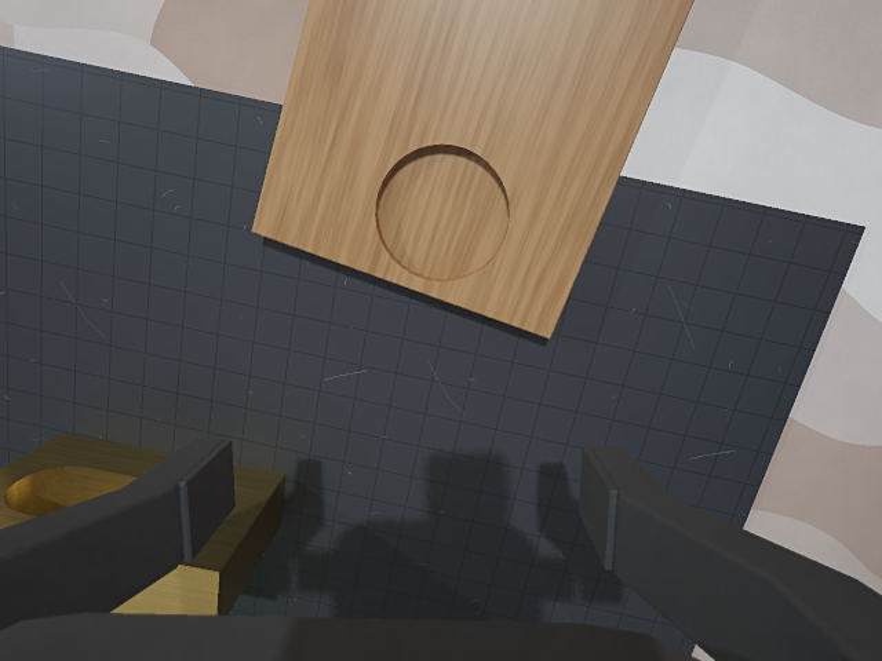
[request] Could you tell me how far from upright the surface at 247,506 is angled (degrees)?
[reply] 0 deg
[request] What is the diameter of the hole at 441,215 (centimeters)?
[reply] 5 centimeters
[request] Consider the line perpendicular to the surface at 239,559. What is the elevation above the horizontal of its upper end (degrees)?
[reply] 0 deg
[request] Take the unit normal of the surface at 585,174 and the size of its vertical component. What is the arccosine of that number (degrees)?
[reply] 0 deg
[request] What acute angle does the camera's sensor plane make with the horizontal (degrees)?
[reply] 16 deg
